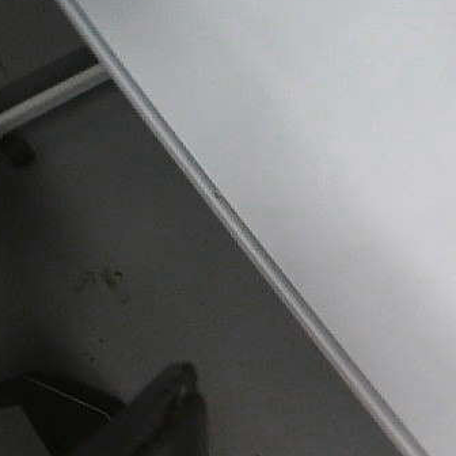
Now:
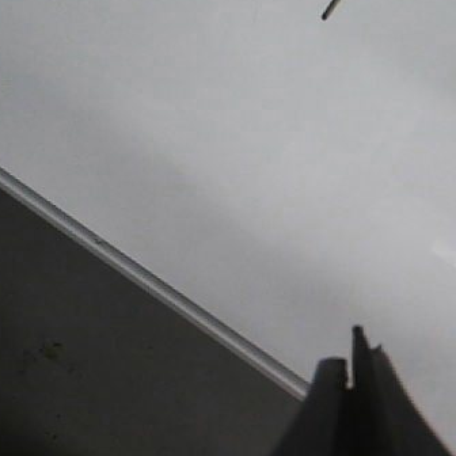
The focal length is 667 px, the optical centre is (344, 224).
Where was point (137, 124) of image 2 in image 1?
[297, 101]
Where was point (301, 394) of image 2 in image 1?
[366, 402]
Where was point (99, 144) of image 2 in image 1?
[253, 109]
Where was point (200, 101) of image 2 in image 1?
[367, 97]
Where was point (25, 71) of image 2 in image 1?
[206, 21]
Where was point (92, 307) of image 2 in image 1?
[161, 249]
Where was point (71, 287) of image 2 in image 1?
[147, 224]
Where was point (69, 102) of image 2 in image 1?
[238, 62]
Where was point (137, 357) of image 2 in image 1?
[188, 309]
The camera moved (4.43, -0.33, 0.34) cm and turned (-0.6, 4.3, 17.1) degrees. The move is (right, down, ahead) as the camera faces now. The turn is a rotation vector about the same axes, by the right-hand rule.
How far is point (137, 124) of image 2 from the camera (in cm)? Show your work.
Match in image 1: (297, 101)
Lens distortion: small
Without the rotation = (297, 101) rotated by (0.6, -4.3, -17.1) degrees = (211, 120)
Disparity in x = 211 - 137 = 74 px
Pixels from centre = 211 - 344 = -133 px
Depth = (focal length · move right - pixels from centre · move ahead) / disparity = (667 · 4.43 - (-133) · 0.34) / 74 = (2954.81 - (-45.22)) / 74 = 3000.03 / 74 = 40.5 cm
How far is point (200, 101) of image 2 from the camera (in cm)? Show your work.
Match in image 1: (367, 97)
Lens distortion: small
Without the rotation = (367, 97) rotated by (0.6, -4.3, -17.1) degrees = (278, 96)
Disparity in x = 278 - 200 = 78 px
Pixels from centre = 278 - 344 = -66 px
Depth = (focal length · move right - pixels from centre · move ahead) / disparity = (667 · 4.43 - (-66) · 0.34) / 78 = (2954.81 - (-22.44)) / 78 = 2977.25 / 78 = 38.2 cm
